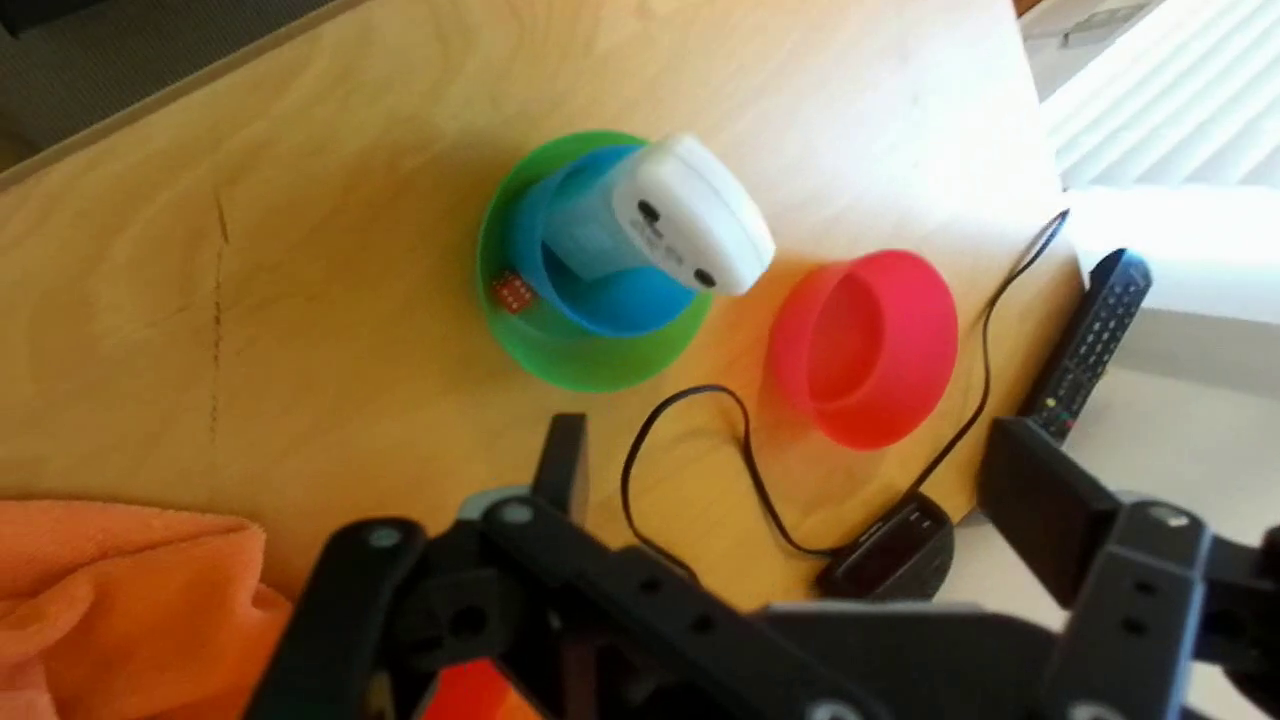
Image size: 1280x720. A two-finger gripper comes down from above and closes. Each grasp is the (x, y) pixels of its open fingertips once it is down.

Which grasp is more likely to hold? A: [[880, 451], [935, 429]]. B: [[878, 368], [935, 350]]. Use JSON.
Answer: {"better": "B", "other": "misses"}

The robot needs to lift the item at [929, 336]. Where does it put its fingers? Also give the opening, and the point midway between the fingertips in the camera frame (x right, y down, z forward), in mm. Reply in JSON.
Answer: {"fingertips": [[806, 231], [824, 308]], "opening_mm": 49, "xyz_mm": [101, -54, 431]}

